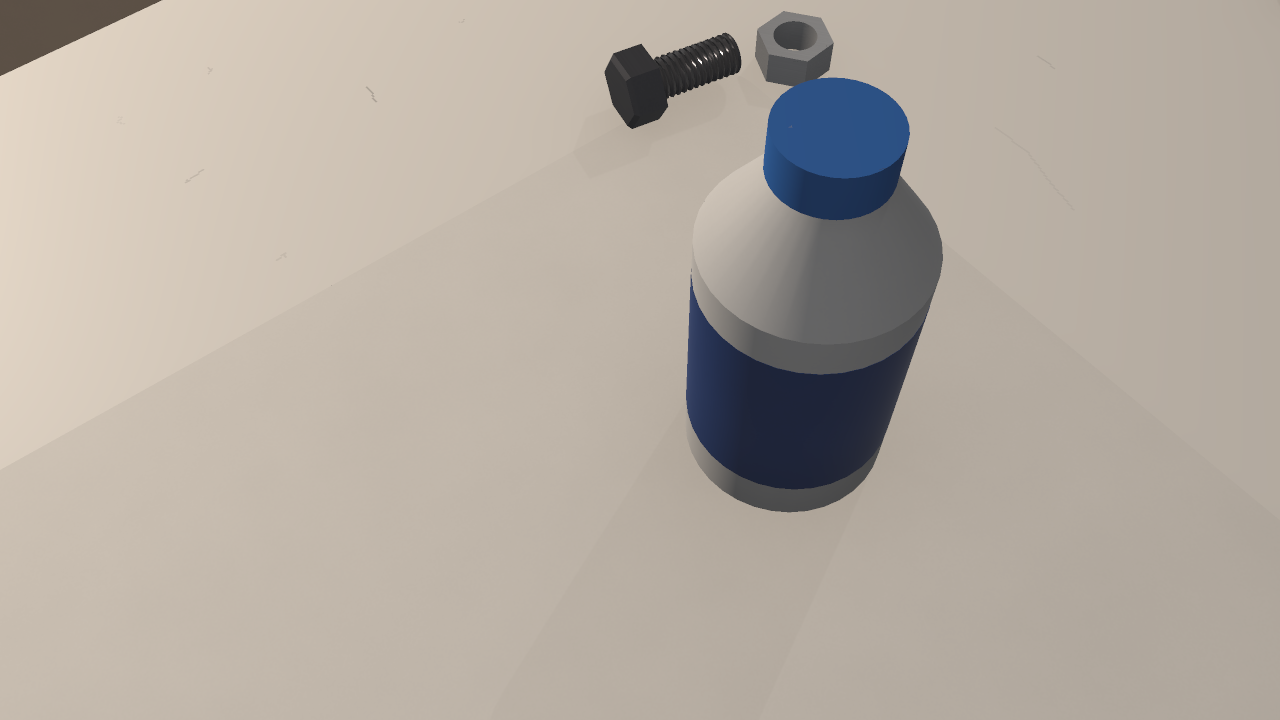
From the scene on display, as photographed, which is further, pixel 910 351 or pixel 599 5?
pixel 599 5

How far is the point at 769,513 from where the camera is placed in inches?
12.61

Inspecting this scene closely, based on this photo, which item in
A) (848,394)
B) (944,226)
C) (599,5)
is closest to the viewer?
(848,394)

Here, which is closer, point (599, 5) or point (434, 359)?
point (434, 359)

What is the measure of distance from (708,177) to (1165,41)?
0.196 m

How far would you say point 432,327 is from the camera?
35.9cm

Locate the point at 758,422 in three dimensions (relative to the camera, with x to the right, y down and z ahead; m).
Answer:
(0.031, 0.016, 0.282)

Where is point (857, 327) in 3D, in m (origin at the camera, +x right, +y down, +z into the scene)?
(0.049, -0.007, 0.247)

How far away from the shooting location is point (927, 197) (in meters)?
0.388

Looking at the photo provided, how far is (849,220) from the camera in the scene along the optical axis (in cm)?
23.7

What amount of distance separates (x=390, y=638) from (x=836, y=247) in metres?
0.163

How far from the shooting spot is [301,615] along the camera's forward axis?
0.305 meters

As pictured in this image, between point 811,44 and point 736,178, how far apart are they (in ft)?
0.612

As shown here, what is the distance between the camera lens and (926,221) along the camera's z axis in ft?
0.845

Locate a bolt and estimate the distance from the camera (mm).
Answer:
(666, 76), 400 mm

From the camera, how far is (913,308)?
0.251 meters

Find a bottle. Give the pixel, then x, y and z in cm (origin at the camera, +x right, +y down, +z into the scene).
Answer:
[807,300], at (3.7, -1.3, 24.4)

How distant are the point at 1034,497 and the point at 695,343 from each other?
0.384 ft

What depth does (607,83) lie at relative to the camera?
1.341ft
